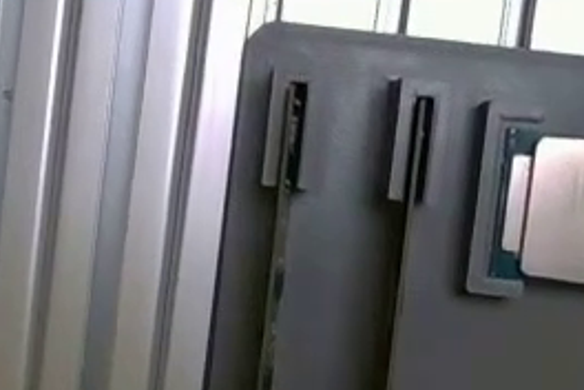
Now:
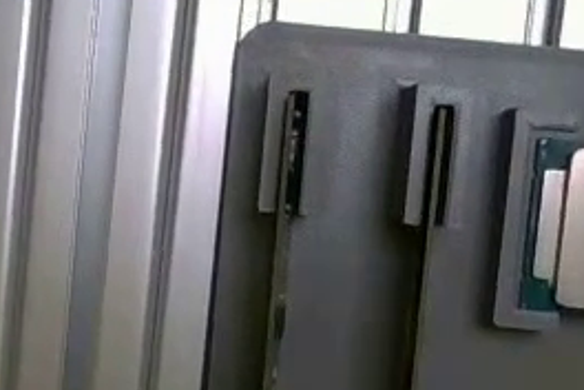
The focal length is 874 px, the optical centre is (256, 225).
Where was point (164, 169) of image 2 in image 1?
[179, 150]
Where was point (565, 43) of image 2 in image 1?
[534, 44]
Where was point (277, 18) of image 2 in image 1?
[281, 18]
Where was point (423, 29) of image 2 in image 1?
[410, 30]
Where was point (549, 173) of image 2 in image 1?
[517, 159]
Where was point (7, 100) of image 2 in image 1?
[42, 87]
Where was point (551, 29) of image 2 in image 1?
[524, 33]
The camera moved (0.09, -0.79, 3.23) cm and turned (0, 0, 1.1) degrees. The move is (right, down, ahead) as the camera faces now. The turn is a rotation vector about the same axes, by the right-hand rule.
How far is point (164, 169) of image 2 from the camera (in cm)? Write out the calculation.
In image 1: (179, 150)
Lens distortion: small
Without the rotation = (179, 150) rotated by (0, 0, -1.1) degrees = (178, 151)
Parallax in y = 151 - 169 = -18 px
Pixels from centre = 151 - 225 = -74 px
Depth = (focal length × move down - pixels from centre × move ahead) / parallax = (874 × (-0.79) - (-74) × 3.23) / (-18) = (-690.46 - (-239.02)) / (-18) = -451.44 / (-18) = 25.1 cm
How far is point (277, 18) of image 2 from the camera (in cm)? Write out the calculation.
In image 1: (281, 18)
Lens distortion: small
Without the rotation = (281, 18) rotated by (0, 0, -1.1) degrees = (277, 18)
Parallax in x = 277 - 277 = 0 px, too small to triangulate
Depth ≈ 24.2 cm
